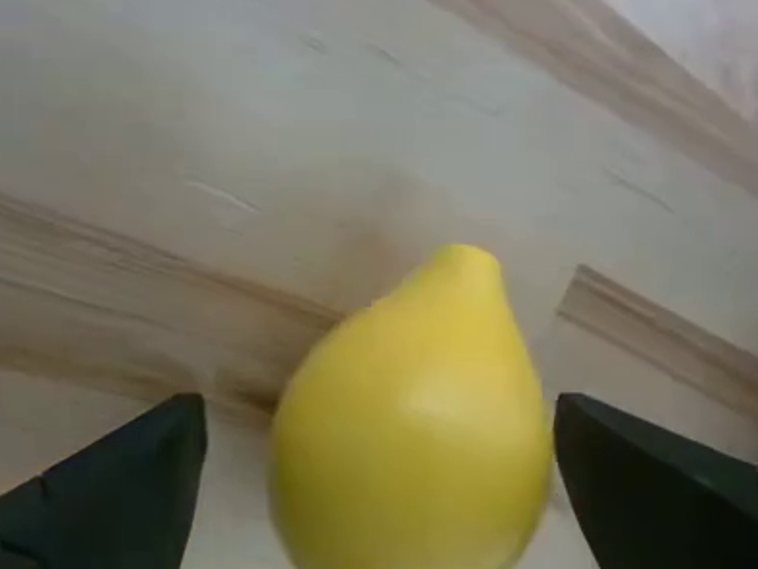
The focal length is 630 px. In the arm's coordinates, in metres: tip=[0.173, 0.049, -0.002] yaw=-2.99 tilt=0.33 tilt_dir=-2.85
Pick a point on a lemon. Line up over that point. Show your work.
Lemon: pixel (413, 441)
Spot straight below the gripper: (397, 417)
Offset right in the picture ≈ -0.006 m (as if seen from straight overhead; perspective puts the point's pixel right of the landing spot)
Offset up in the picture ≈ 0.006 m (as if seen from straight overhead; perspective puts the point's pixel below the landing spot)
Picture right, in the arm's axes = (cos(yaw), sin(yaw)) = (cos(-2.99), sin(-2.99)) = (-0.989, -0.151)
Picture up, in the arm's axes = (-sin(yaw), cos(yaw)) = (0.151, -0.989)
Move = offset right × picture right + offset up × picture up = -0.006 × (-0.989, -0.151) + 0.006 × (0.151, -0.989) = (0.007, -0.005) m
New position = tip + move = (0.173, 0.049) + (0.007, -0.005) = (0.180, 0.044) m
Length of the move = √(0.007² + (-0.005)²) = 0.009 m
Lined up before the move (within 0.02 m)? 0.009 < 0.02, so yes
